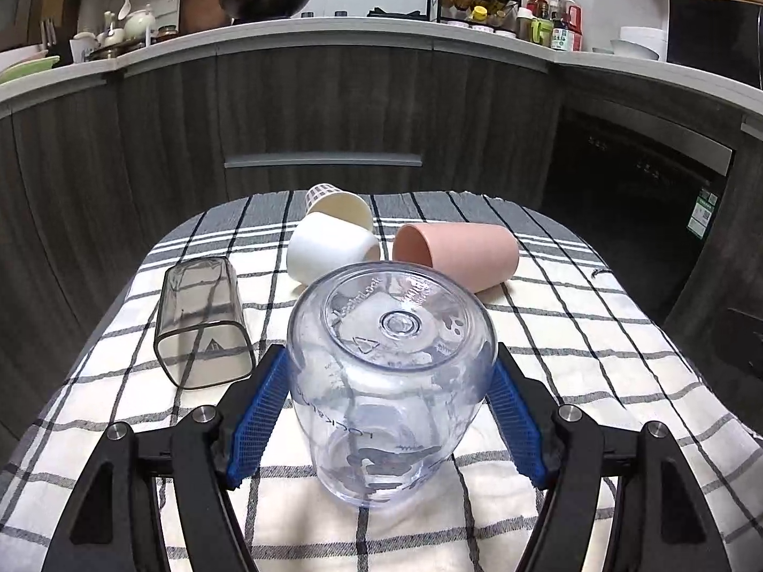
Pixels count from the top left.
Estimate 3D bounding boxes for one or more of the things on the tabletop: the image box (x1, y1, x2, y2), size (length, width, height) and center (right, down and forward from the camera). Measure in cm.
1. gray transparent cup: [287, 261, 497, 508], [6.2, 6.1, 12.1], [0.1, 6.1, 12.6] cm

